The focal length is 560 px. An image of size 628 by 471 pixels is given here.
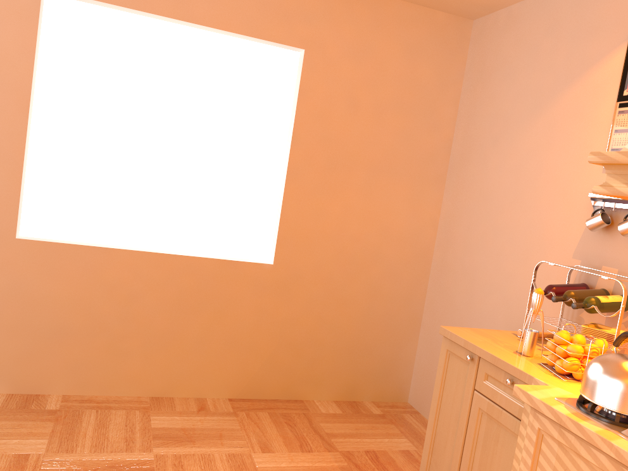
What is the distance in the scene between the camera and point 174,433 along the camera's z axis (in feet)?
9.97

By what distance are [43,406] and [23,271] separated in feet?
2.50

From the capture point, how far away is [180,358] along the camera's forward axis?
3.49 m

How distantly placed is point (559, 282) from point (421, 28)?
1905mm

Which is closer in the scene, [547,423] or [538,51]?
[547,423]

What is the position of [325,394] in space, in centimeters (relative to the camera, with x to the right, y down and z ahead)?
(8, 108, 383)

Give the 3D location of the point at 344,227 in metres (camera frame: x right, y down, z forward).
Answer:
(0.20, -0.05, 3.71)

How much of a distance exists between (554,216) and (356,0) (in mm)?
1810

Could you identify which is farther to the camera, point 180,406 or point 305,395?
point 305,395

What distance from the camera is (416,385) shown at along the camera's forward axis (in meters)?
3.96

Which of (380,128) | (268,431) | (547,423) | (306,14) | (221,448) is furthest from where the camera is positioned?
(380,128)

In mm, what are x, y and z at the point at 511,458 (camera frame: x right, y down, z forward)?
(748, 842, 2126)

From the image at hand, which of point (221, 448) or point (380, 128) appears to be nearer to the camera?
point (221, 448)

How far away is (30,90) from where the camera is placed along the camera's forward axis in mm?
3044

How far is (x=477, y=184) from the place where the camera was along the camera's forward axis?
3.55 metres

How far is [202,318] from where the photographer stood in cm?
350

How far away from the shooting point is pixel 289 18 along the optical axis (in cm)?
342

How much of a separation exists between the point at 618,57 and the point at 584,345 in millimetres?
1427

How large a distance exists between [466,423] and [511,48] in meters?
2.23

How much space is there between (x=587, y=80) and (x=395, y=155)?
51.0 inches

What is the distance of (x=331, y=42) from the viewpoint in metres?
3.52

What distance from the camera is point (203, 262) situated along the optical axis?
3457mm

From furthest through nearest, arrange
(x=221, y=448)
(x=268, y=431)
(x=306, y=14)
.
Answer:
(x=306, y=14)
(x=268, y=431)
(x=221, y=448)
